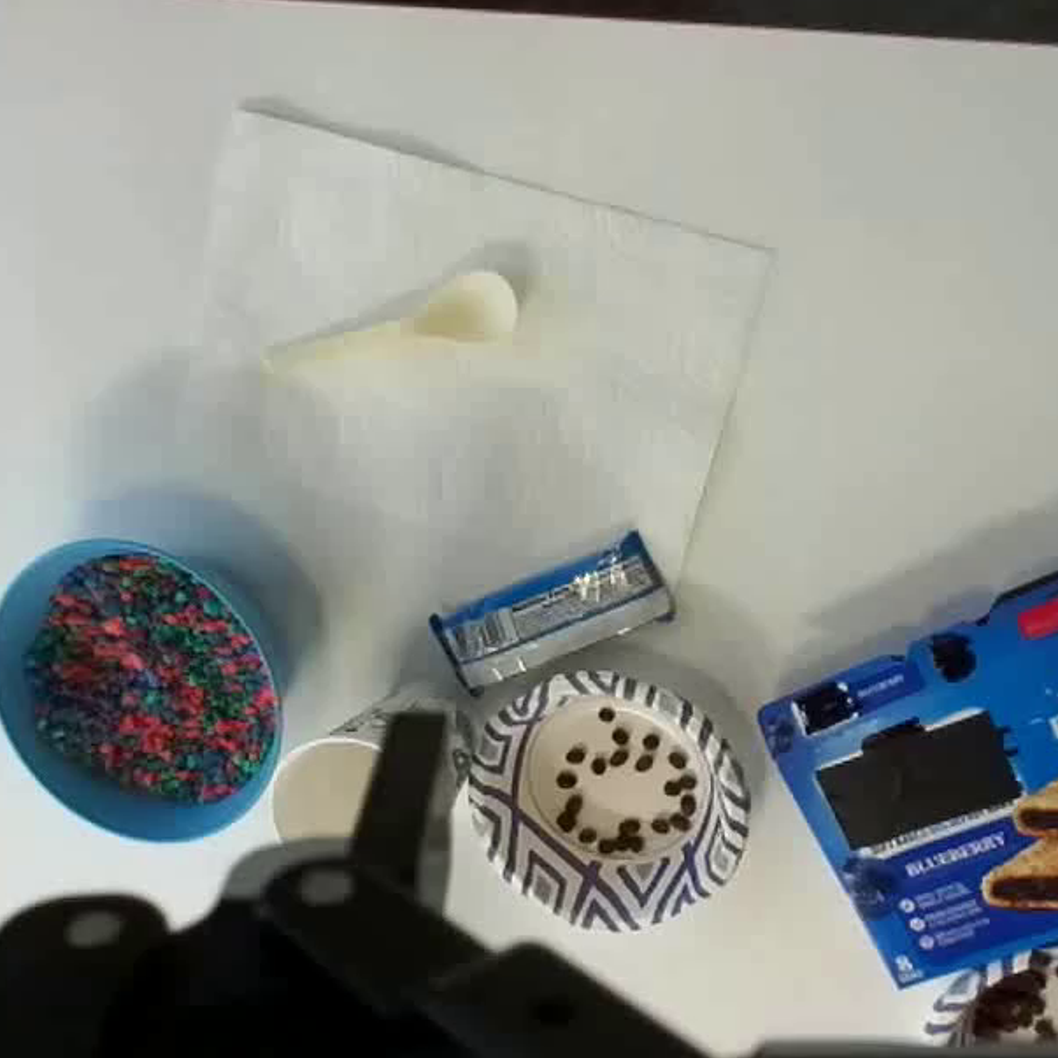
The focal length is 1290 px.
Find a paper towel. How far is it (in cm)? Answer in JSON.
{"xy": [520, 448], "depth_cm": 66.2}
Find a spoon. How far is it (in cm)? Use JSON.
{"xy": [465, 313], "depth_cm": 64.7}
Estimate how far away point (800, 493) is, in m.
0.631
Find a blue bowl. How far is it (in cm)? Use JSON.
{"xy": [114, 807], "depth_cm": 75.4}
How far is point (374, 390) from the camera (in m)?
0.673
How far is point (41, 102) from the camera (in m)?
0.674
